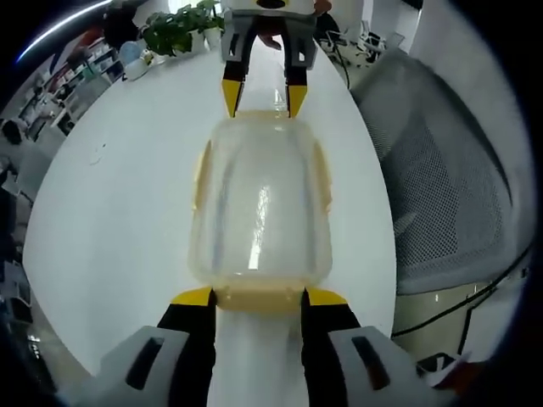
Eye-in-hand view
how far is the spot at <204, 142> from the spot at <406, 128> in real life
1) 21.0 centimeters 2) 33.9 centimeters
2
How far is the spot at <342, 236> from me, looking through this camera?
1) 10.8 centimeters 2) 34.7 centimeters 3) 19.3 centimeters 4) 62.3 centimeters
3
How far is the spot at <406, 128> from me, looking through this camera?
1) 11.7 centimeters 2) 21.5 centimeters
2
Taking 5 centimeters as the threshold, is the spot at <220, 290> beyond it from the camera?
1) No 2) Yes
2
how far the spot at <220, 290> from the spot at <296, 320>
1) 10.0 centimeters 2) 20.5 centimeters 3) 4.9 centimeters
1
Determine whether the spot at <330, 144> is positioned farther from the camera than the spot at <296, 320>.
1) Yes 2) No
1
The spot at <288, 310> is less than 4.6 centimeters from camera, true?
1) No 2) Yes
1
